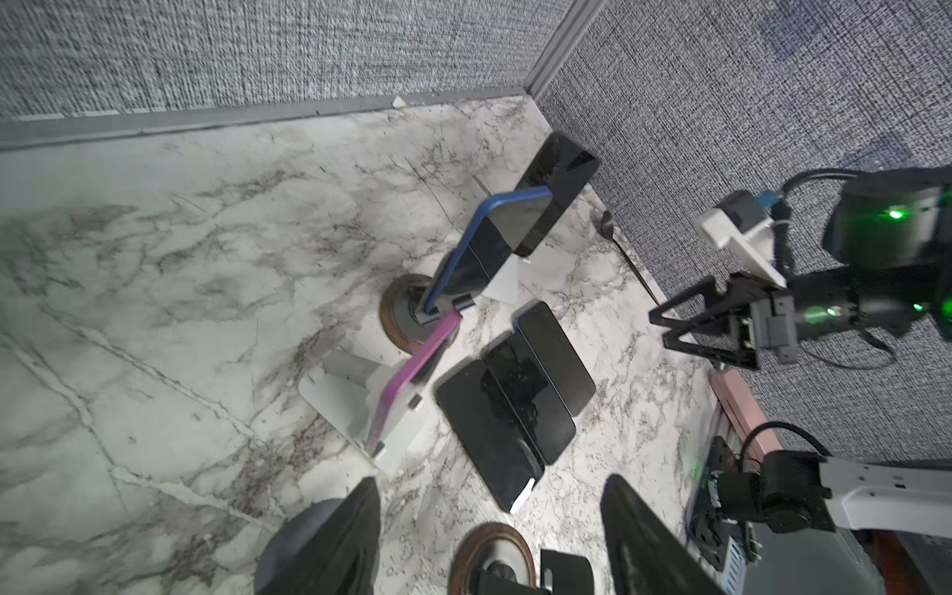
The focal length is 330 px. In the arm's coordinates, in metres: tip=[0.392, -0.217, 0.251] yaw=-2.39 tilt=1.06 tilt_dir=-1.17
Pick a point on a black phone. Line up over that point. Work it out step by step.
Black phone: pixel (471, 397)
Spot straight below the gripper: (336, 500)
Error right in the image ≈ 0.122 m
Error up in the image ≈ 0.091 m
Image right, in the arm's axes = (cos(yaw), sin(yaw)) = (cos(-2.39), sin(-2.39)) = (-0.731, -0.683)
Image up, in the arm's axes = (-sin(yaw), cos(yaw)) = (0.683, -0.731)
Move = error right × image right + error up × image up = 0.122 × (-0.731, -0.683) + 0.091 × (0.683, -0.731) = (-0.027, -0.150) m
Goal = tip + move = (0.392, -0.217) + (-0.027, -0.150) = (0.365, -0.367) m
Distance to move = √((-0.027)² + (-0.150)²) = 0.152 m
Already lined up (within 0.02 m)? 0.152 ≥ 0.02, so no
